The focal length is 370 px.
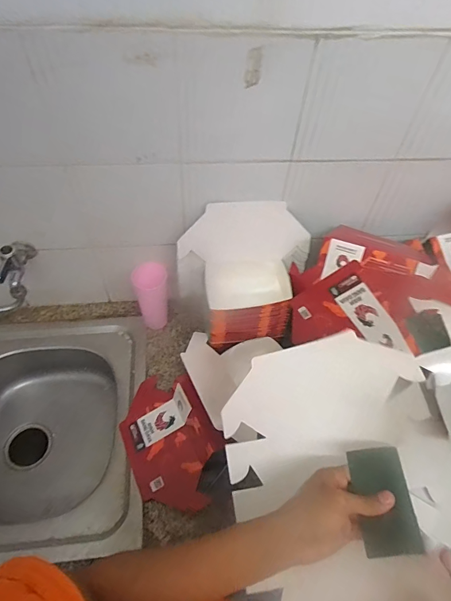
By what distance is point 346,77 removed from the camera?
1.900 ft

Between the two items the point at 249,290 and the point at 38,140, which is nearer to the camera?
the point at 38,140

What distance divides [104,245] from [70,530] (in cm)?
58.1

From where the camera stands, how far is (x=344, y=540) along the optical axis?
41.4cm

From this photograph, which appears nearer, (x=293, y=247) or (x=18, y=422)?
(x=293, y=247)

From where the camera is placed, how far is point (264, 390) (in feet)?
1.887

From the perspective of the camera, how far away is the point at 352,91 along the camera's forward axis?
59.9cm

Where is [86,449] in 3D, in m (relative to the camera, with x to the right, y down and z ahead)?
(-0.346, 0.371, 0.927)

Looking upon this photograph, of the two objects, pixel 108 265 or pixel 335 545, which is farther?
pixel 108 265

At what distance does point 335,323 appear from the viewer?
2.270ft

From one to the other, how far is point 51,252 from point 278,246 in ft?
1.684

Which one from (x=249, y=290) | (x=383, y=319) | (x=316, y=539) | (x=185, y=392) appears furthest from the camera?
(x=249, y=290)

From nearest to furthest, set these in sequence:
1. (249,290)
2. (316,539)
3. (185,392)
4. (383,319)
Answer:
(316,539) < (383,319) < (185,392) < (249,290)

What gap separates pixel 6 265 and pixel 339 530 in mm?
708

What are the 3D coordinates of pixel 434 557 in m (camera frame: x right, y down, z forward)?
(0.202, 0.249, 0.360)

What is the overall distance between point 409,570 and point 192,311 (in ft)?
2.223

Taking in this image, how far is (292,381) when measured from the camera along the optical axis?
22.42 inches

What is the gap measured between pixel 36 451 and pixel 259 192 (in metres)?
0.814

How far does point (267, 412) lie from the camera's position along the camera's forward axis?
0.556 meters

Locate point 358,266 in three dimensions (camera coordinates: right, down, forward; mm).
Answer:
(221, -56, 620)

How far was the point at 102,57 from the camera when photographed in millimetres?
633

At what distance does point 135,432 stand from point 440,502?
2.032 ft

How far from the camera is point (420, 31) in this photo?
1.770ft
